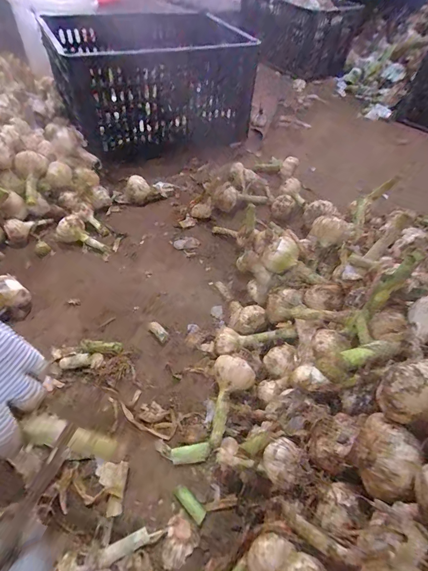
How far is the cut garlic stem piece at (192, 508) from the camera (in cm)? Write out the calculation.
Edge pixels: (176, 487), (203, 520)
True span ≈ 4.6 cm
Span in the image = √((203 − 176)² + (520 − 487)²) = 43 px
Focal length ≈ 310 px
Distance from the camera = focal length × true span ÷ span in the image = 310 × 4.6 ÷ 43 = 33.2 cm
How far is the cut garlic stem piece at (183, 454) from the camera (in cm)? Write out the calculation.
Edge pixels: (156, 449), (211, 449)
True span ≈ 6.5 cm
Span in the image = 211 − 156 = 55 px
Distance from the camera = focal length × true span ÷ span in the image = 310 × 6.5 ÷ 55 = 36.6 cm
